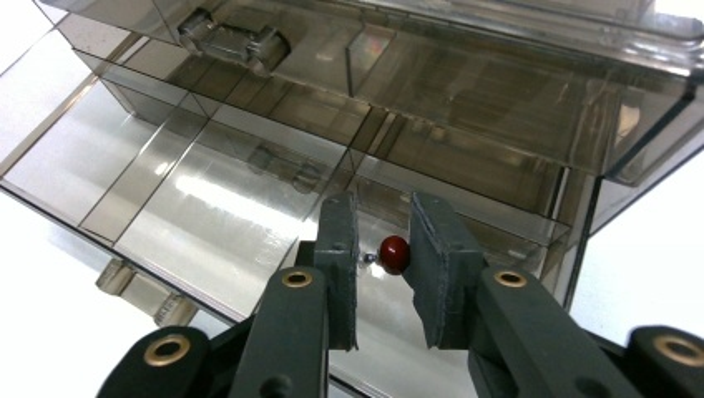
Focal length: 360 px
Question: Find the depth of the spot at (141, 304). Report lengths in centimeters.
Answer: 11.0 cm

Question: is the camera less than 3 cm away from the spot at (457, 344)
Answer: No

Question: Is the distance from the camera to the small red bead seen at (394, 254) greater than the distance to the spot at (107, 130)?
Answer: No

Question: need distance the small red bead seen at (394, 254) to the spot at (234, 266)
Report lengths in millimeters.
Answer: 96 mm

